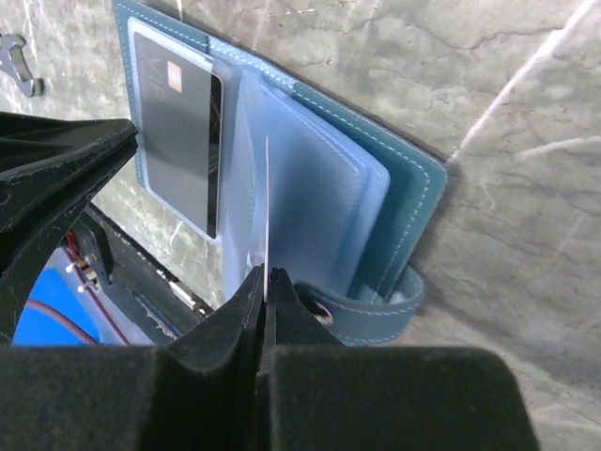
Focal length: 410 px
Operator: What is the distance between the camera and the surface at (528, 395) (centimeters)?
Robot: 13.0
Operator: Could you estimate how far the surface at (531, 285) is from the camera (centimeters)?
Robot: 11.4
Operator: Which is more close to camera, the surface at (562, 54) or the surface at (384, 149)?
Robot: surface at (562, 54)
